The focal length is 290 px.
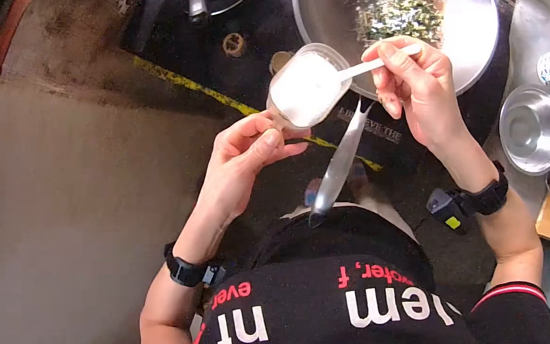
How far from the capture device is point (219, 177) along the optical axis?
0.293 metres

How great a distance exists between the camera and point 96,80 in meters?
0.606

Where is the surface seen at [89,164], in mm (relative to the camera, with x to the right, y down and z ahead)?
(-509, 0, 683)

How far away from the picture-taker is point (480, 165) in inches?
9.50

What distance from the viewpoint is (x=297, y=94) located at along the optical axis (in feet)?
1.018

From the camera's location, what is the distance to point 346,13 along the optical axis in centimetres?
45.1

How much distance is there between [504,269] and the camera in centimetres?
25.1

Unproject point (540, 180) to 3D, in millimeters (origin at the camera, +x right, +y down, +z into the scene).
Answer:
(561, 45, 435)

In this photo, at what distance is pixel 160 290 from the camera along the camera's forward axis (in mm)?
327

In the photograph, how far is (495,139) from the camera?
0.461 m

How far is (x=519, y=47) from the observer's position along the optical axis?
41.2 centimetres
